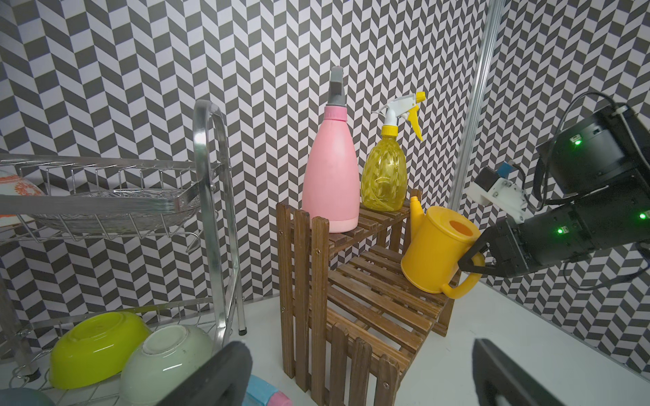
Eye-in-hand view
As the crow flies, the surface at (270, 324) to the yellow watering can at (436, 246) is 39.2 cm.
The camera is separated from the yellow watering can at (436, 246) by 36.1 cm.
The camera's distance to the surface at (531, 41) comes out to 62.6 cm.
In this image, the depth of the surface at (494, 253) is roughly 30.3 cm.
